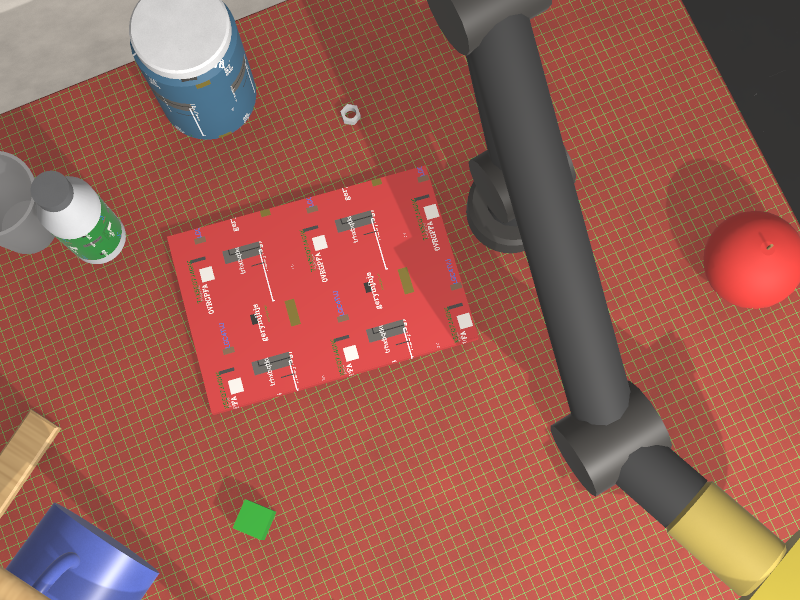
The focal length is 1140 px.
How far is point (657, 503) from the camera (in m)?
0.79
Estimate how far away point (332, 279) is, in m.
1.01
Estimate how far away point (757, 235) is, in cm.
94.6
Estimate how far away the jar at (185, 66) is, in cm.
92.8
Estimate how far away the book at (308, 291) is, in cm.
100.5
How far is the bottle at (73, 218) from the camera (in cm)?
94.3
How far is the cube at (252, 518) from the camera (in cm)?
93.3
